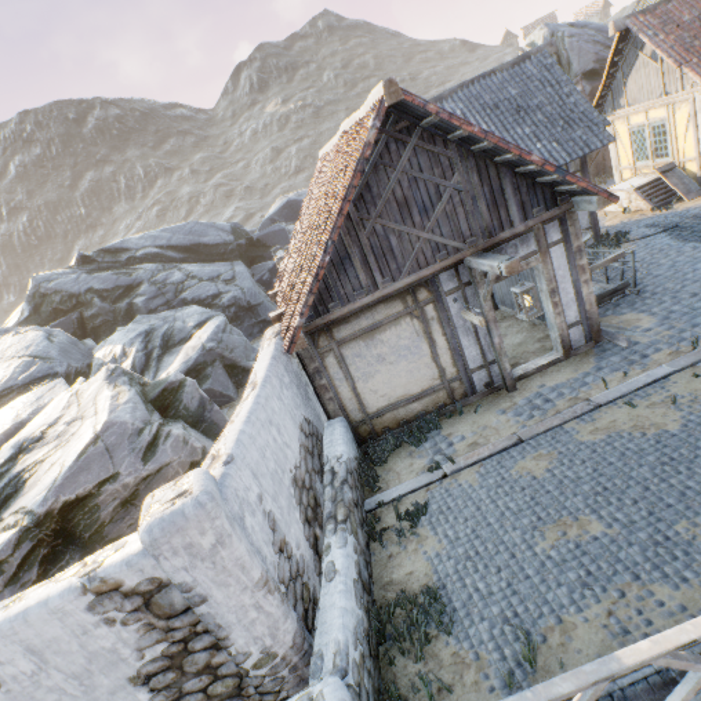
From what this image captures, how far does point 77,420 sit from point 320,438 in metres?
5.23

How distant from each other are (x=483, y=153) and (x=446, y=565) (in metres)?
6.59

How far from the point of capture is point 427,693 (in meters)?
4.64

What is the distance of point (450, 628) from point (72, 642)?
4.05 metres

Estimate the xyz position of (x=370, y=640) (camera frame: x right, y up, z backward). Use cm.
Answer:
(23, -350, -518)

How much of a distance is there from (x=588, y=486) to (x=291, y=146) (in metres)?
82.5

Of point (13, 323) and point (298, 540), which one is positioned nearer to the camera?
point (298, 540)

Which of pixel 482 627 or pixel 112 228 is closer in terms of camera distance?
pixel 482 627

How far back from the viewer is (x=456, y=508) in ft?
22.9

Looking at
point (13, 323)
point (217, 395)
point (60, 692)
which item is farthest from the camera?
point (13, 323)

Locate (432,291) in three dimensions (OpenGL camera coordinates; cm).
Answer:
(155, 111, -861)

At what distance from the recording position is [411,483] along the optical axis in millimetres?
7787

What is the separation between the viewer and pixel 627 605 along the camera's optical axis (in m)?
4.83

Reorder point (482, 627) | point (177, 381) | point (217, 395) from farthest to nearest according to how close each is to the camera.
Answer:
point (217, 395) → point (177, 381) → point (482, 627)

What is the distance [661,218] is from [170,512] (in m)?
16.8

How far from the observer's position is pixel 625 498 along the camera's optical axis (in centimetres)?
603

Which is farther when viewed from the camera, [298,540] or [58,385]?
[58,385]

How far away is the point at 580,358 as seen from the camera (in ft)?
31.0

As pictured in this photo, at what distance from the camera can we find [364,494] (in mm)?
8083

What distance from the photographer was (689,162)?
620 inches

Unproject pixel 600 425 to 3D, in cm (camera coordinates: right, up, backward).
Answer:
(407, -124, -744)

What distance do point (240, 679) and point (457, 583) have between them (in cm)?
293

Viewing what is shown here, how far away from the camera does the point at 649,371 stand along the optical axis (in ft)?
26.6
